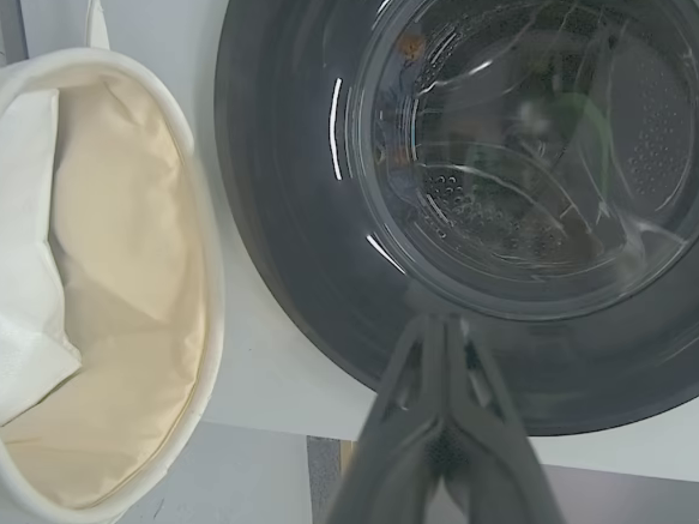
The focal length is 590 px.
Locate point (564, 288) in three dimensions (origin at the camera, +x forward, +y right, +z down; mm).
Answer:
(457, 175, 22)

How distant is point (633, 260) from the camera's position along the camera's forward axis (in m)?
0.433

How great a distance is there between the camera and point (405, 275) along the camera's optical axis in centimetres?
48.5

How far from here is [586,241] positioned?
45.1 centimetres

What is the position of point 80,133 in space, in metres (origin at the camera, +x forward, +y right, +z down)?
(0.433, -0.180, -0.087)

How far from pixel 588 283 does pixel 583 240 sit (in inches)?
1.40

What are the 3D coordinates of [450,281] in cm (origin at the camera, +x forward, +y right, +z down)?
(47.9, 8.4, 1.6)

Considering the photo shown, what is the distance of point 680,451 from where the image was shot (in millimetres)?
421

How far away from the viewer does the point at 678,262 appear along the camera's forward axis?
41.4cm

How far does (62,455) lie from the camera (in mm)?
427

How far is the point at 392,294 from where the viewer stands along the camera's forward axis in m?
0.485

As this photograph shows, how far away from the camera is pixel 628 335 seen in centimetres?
43.5

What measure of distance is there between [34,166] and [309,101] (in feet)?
0.628

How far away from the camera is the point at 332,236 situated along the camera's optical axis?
0.483 metres
